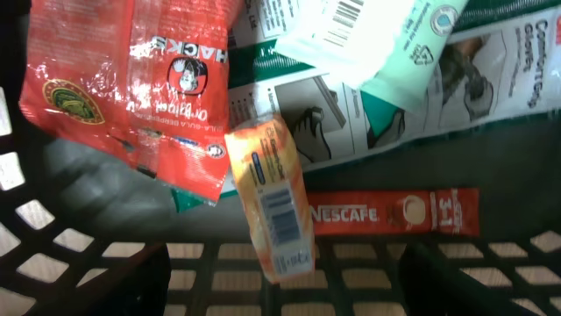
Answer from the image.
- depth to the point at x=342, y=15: 0.130 m
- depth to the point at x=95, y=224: 0.168 m
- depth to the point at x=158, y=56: 0.117 m
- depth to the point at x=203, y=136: 0.127 m
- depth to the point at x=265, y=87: 0.148 m
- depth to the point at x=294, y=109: 0.153 m
